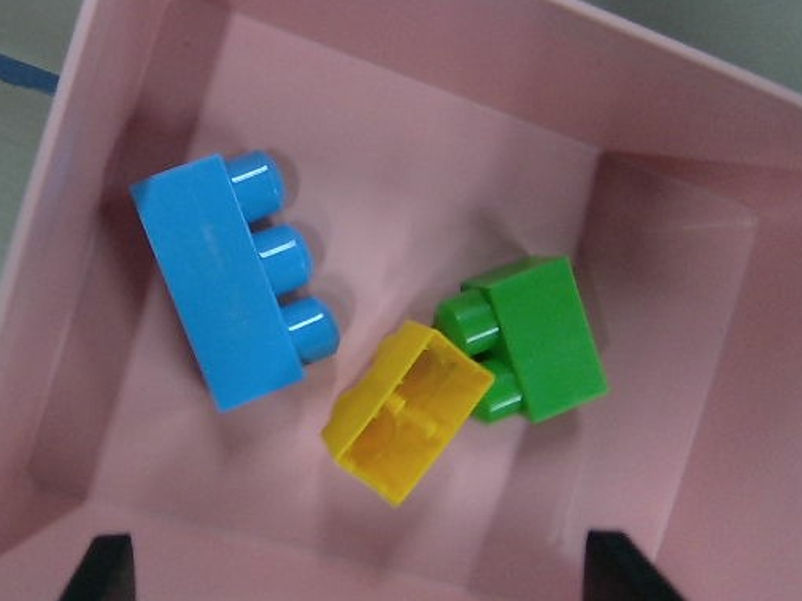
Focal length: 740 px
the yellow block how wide Approximately 4.4 cm.
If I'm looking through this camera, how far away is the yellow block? Approximately 29.3 cm.
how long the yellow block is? Approximately 6.2 cm.
